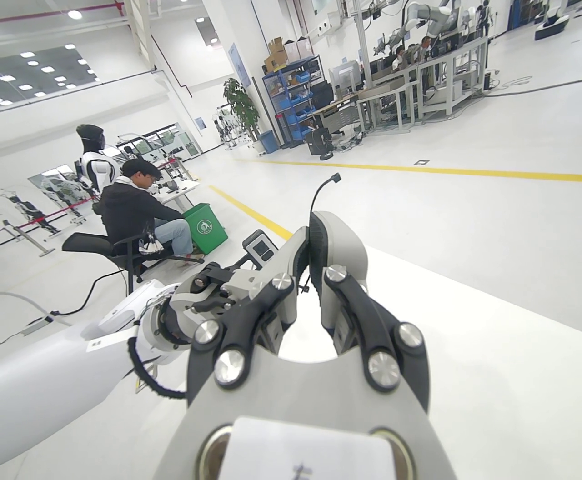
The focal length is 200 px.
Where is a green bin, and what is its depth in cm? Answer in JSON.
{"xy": [209, 234], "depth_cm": 221.0}
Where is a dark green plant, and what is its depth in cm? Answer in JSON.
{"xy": [235, 94], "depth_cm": 480.1}
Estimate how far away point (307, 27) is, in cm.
534.3
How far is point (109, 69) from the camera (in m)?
5.084
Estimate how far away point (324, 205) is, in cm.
224.2
